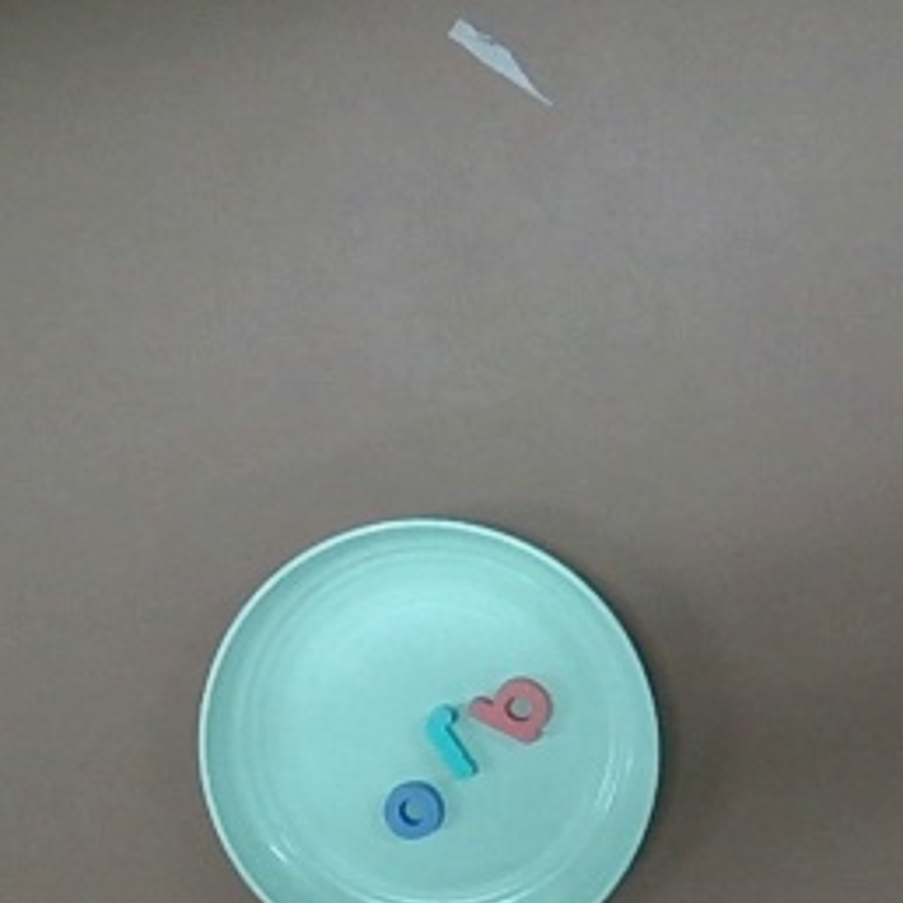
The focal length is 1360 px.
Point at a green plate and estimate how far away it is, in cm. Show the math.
Position in the image: (386, 624)
Edges: (201, 749), (656, 749)
Size in pixels = 656 - 201 = 455 px
Real size: about 19.6 cm
Distance = focal length * real size / size in pixels = 1360 * 19.6 / 455 = 58.6 cm
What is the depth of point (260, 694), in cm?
59.5
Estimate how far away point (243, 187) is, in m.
0.595
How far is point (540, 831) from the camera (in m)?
0.592
